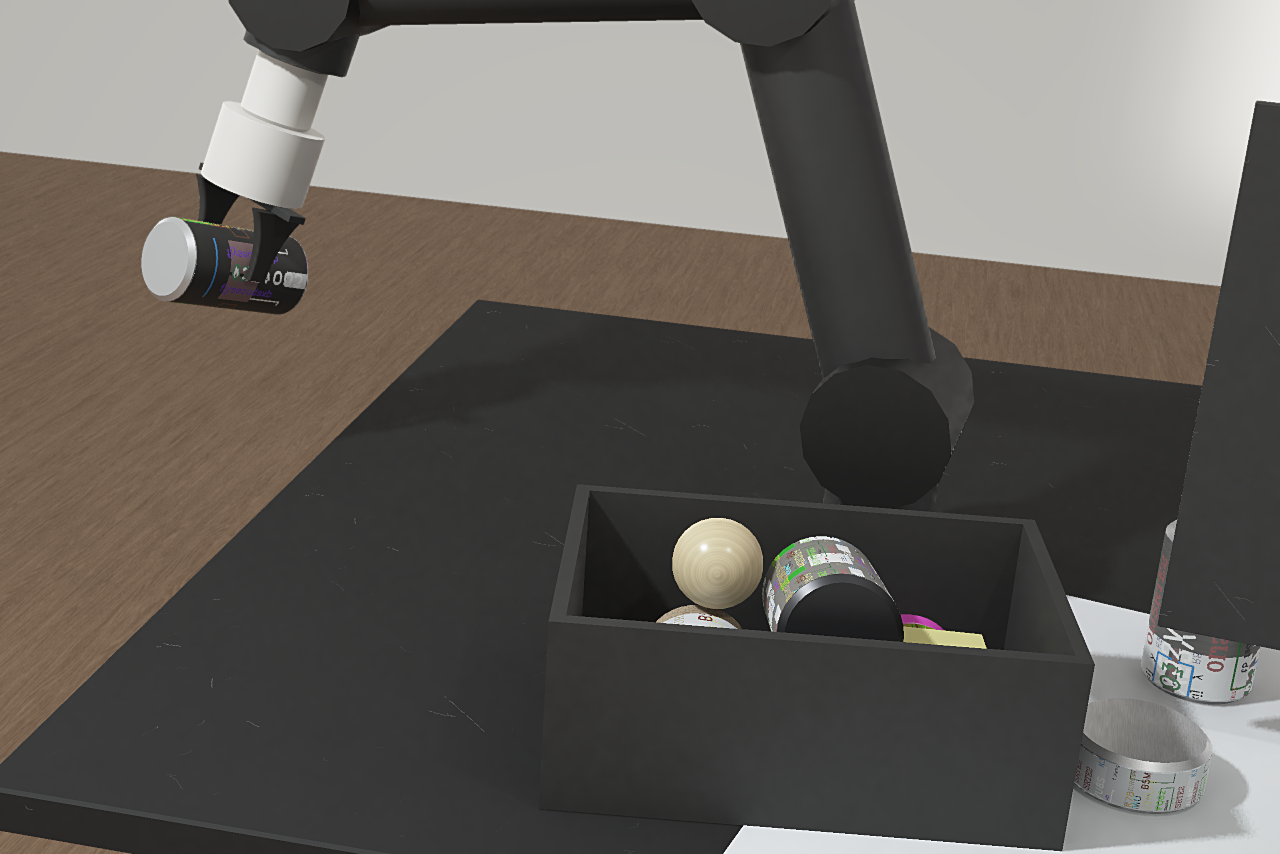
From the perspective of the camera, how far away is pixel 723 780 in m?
1.000

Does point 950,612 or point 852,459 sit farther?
point 852,459

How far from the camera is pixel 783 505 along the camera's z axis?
1147mm

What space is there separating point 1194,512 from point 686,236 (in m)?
4.508

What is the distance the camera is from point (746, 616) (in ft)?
3.856

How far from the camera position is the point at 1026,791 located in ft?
3.260

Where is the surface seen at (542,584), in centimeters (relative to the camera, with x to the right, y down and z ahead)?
(-7.1, 11.5, 129.0)

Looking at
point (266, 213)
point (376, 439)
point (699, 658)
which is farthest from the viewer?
point (376, 439)

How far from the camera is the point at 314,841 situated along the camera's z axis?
0.969 meters

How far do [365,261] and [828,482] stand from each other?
390.3cm

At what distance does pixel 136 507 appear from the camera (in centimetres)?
331.7

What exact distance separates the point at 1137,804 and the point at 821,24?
0.540 m

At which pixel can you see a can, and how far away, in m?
(1142, 756), 1.043 m

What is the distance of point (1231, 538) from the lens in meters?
1.069

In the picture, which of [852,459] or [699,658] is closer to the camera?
[699,658]

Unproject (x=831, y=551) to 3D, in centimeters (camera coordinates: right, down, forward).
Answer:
(11.6, 7.6, 107.2)

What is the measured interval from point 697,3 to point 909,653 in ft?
1.544

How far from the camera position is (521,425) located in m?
1.596
